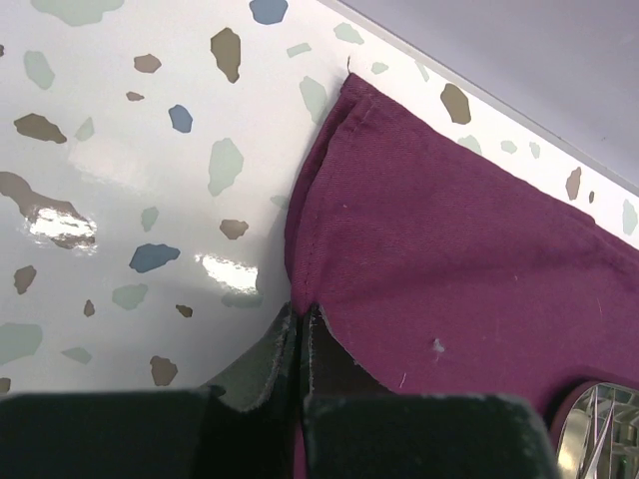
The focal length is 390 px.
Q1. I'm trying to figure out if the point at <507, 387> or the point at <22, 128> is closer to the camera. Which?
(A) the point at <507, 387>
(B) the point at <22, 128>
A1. (B) the point at <22, 128>

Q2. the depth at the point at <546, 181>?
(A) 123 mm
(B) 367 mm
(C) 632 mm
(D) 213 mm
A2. (D) 213 mm

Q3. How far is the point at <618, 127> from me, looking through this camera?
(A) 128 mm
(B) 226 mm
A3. (B) 226 mm

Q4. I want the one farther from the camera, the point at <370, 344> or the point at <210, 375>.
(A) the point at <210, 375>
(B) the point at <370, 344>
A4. (B) the point at <370, 344>

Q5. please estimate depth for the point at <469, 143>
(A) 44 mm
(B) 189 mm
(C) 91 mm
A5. (B) 189 mm

